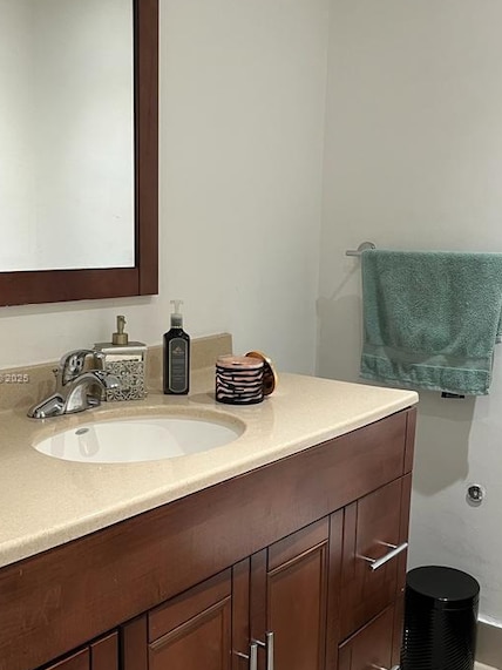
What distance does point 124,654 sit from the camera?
112 cm

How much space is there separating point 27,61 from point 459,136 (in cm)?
120

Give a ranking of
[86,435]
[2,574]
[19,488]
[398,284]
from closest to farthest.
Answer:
1. [2,574]
2. [19,488]
3. [86,435]
4. [398,284]

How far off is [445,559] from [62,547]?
1.63 meters

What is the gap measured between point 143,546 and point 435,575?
1.38 m

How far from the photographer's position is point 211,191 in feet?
6.67

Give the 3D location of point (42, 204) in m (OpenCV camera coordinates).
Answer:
(-0.42, -0.26, 1.62)

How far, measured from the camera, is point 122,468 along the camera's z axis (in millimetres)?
1229

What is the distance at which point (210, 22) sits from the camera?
6.47 feet

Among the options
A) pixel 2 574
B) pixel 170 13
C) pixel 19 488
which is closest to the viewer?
pixel 2 574

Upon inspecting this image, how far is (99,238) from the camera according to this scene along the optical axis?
1.74 meters

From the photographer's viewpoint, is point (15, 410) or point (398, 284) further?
point (398, 284)

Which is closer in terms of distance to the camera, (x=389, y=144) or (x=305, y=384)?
(x=305, y=384)

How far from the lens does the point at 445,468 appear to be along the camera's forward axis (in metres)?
2.32

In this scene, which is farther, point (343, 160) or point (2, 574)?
point (343, 160)

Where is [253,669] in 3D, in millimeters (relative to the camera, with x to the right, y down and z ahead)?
(5, 598, 1388)

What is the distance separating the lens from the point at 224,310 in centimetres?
211

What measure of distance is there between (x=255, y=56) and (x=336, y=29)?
40cm

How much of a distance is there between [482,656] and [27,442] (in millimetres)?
1617

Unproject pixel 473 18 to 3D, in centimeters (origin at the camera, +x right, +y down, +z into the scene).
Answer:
(59, -84, 216)

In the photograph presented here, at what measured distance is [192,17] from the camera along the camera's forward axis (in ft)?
6.29

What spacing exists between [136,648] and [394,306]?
1.36 m

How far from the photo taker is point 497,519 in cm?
224
